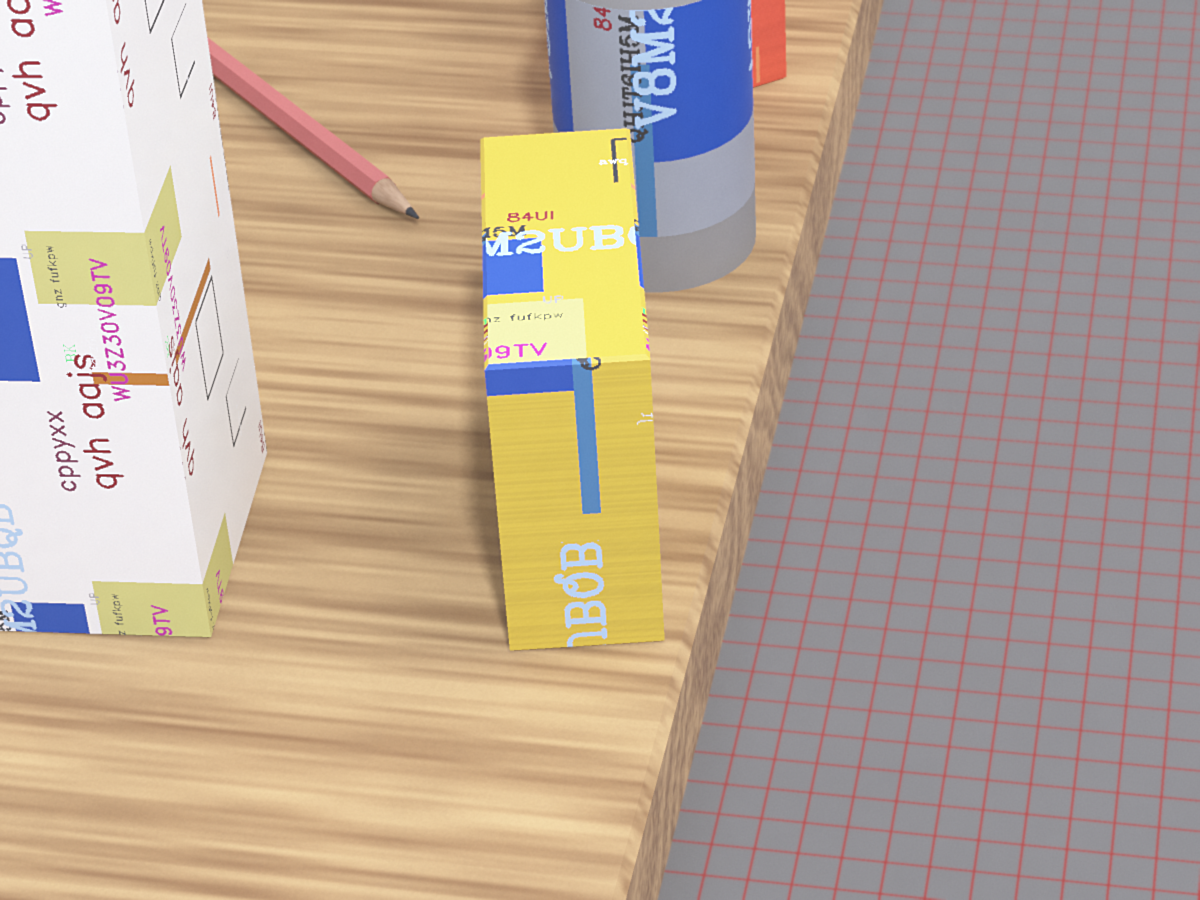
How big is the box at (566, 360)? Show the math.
Actual span ≈ 10.3 cm
Opposite edges: (552, 133), (585, 645)
Apparent span = √((585 − 552)² + (645 − 133)²) = 513 px
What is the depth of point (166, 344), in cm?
58.5
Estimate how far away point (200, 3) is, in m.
0.605
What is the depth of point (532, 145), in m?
0.635
